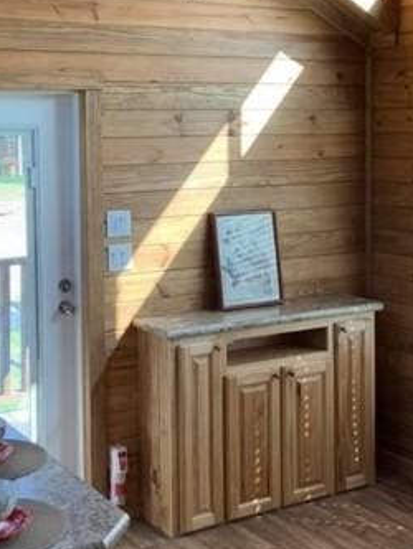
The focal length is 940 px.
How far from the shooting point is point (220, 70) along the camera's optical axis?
14.8 feet

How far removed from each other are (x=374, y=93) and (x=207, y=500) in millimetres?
2256

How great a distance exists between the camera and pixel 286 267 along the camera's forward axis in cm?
485

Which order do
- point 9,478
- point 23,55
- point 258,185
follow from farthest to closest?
1. point 258,185
2. point 23,55
3. point 9,478

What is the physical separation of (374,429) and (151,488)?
121 centimetres

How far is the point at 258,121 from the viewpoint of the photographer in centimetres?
467

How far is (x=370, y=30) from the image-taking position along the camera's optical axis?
4.83 meters

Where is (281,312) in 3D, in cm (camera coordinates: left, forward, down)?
(-36, 454, 18)

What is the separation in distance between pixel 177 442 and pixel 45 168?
135 cm

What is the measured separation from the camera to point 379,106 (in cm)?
494

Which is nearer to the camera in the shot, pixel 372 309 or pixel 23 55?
pixel 23 55

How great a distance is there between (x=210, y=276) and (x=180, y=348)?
1.78ft

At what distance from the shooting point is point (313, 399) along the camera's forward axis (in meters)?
4.58

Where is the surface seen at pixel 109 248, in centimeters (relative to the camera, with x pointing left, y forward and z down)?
(44, 431, -12)

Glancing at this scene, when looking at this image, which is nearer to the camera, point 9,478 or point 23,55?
point 9,478

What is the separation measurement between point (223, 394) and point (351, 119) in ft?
5.47

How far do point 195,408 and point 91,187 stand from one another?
1.09 meters

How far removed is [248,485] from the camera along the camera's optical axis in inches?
175

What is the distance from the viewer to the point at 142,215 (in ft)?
14.4

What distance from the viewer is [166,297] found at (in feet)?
14.8

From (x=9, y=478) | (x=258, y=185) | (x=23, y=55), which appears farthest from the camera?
(x=258, y=185)

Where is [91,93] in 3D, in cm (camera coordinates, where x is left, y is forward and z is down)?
(51, 416, -81)

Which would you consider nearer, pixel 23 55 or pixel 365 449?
pixel 23 55
